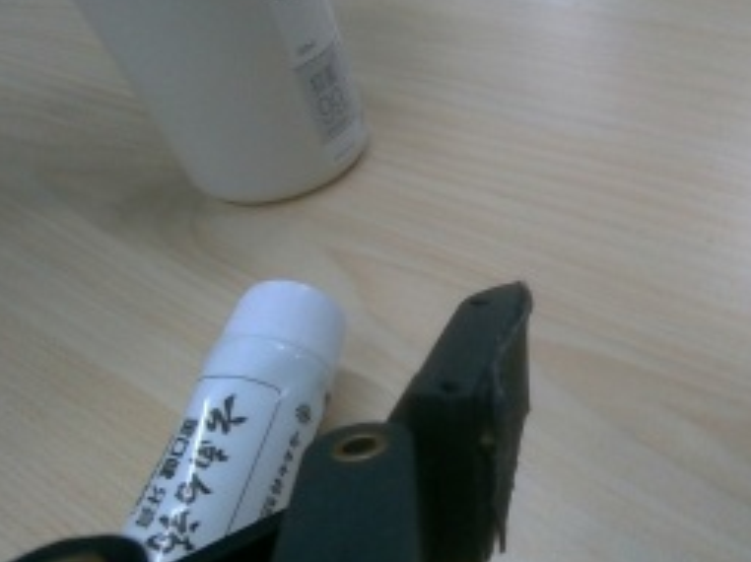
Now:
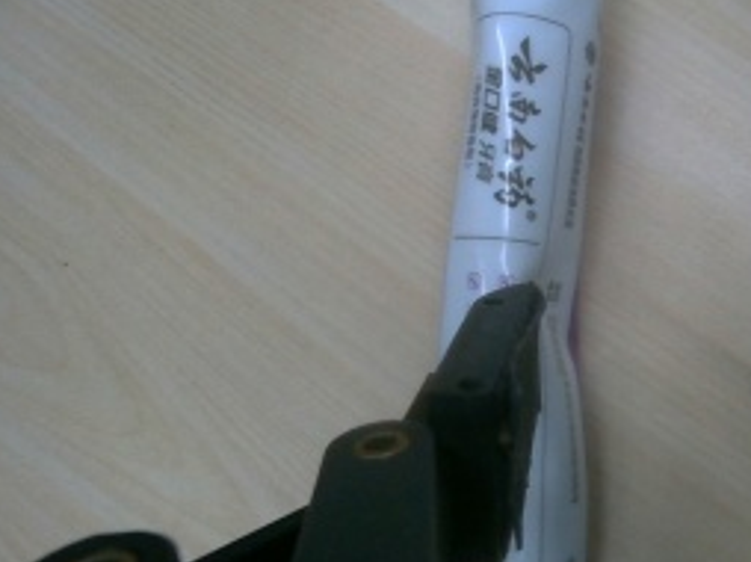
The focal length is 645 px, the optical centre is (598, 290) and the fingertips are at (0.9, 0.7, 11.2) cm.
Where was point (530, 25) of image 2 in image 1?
[239, 385]
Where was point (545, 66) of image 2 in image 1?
[245, 419]
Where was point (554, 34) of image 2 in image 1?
[262, 392]
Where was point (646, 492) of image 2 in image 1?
out of view
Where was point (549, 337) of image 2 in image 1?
out of view
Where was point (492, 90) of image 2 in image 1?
[182, 438]
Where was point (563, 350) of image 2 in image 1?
out of view
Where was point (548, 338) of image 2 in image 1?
out of view
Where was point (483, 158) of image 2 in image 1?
[149, 503]
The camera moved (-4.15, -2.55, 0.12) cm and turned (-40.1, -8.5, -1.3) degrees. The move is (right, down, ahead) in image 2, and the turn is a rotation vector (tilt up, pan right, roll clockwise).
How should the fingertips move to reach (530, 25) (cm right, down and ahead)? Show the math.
Match in image 1: (239, 385)
Lens distortion: small
Corrected for the turn = (239, 385) rotated by (40.1, 8.5, 1.3) degrees = (316, -107)
Shift in x = 316 - 530 = -214 px
Pixels from centre = 316 - 598 = -282 px
Depth = (focal length * move right - pixels from centre * move ahead) / shift = (645 * (-4.15) - (-282) * 0.12) / (-214) = (-2676.75 - (-33.84)) / (-214) = -2642.91 / (-214) = 12.4 cm
Right of the camera = (x - centre x) * depth / focal length = (530 - 598) * 12.4 / 645 = -1.3 cm
Down from the camera = (y - centre y) * depth / focal length = (25 - 290) * 12.4 / 645 = -5.1 cm
Offset = (right, down, depth) - fingertips = (-1.3, -5.1, 12.4) - (0.9, 0.7, 11.2) = (-2.2, -5.8, 1.2) cm
Is that point where the fingertips would close? no
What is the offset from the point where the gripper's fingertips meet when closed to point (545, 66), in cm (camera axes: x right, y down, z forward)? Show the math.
Match in image 1: (245, 419)
Lens distortion: small
Corrected for the turn = (245, 419) rotated by (40.1, 8.5, 1.3) degrees = (333, -65)
Shift in x = 333 - 545 = -212 px
Pixels from centre = 333 - 598 = -265 px
Depth = (focal length * move right - pixels from centre * move ahead) / shift = (645 * (-4.15) - (-265) * 0.12) / (-212) = (-2676.75 - (-31.8)) / (-212) = -2644.95 / (-212) = 12.5 cm
Right of the camera = (x - centre x) * depth / focal length = (545 - 598) * 12.5 / 645 = -1.0 cm
Down from the camera = (y - centre y) * depth / focal length = (66 - 290) * 12.5 / 645 = -4.3 cm
Offset = (right, down, depth) - fingertips = (-1.0, -4.3, 12.5) - (0.9, 0.7, 11.2) = (-1.9, -5.0, 1.3) cm
Is that point where the fingertips would close? no
